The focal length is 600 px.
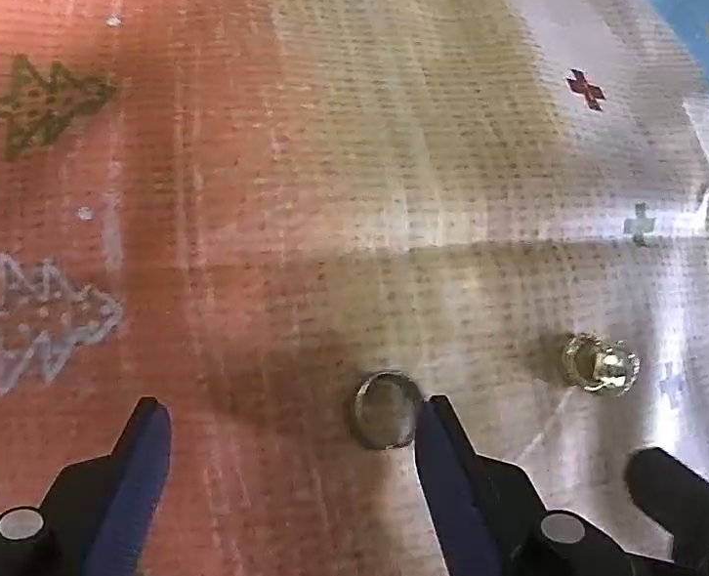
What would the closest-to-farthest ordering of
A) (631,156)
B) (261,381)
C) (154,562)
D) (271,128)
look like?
1. (154,562)
2. (261,381)
3. (271,128)
4. (631,156)

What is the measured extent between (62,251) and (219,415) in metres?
0.059

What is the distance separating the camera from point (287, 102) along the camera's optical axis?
17.5 cm

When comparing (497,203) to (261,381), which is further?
(497,203)

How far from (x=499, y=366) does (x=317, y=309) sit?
55mm

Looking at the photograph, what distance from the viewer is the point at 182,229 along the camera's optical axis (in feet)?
0.503

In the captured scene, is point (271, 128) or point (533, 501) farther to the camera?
point (271, 128)

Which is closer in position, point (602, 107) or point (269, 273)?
point (269, 273)

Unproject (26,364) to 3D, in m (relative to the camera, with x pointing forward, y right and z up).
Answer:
(0.130, -0.079, -0.019)

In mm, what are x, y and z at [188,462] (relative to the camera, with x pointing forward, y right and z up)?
(136, -39, -42)

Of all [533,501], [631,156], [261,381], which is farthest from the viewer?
[631,156]

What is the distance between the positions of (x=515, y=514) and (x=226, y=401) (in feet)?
0.267

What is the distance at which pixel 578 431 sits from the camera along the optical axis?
0.169 meters

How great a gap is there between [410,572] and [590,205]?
0.131 m

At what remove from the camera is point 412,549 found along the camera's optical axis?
144mm

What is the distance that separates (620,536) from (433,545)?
6.6cm

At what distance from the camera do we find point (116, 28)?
16.7 centimetres

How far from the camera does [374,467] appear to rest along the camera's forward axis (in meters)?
0.148

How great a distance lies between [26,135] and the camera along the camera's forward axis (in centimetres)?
14.8

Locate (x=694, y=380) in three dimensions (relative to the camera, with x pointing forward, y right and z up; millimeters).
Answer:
(190, 123, -34)

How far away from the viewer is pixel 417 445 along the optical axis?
0.121 metres

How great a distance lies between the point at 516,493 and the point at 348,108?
0.129 m

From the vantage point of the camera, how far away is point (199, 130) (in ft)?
0.537
